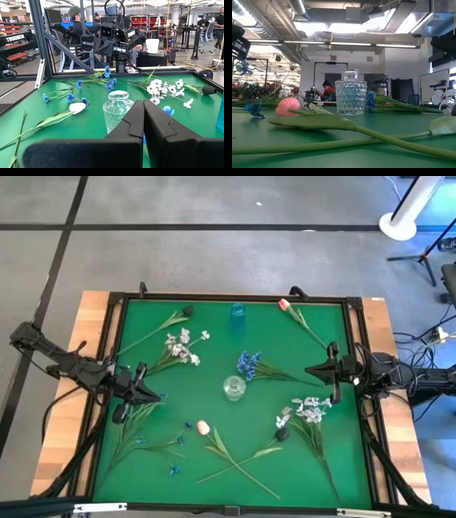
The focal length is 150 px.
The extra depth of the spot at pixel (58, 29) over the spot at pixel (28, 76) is 123.6 cm.
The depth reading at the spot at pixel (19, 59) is 457.6 cm.
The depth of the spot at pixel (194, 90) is 52.0 cm.
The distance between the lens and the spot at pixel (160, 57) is 258.5 cm.
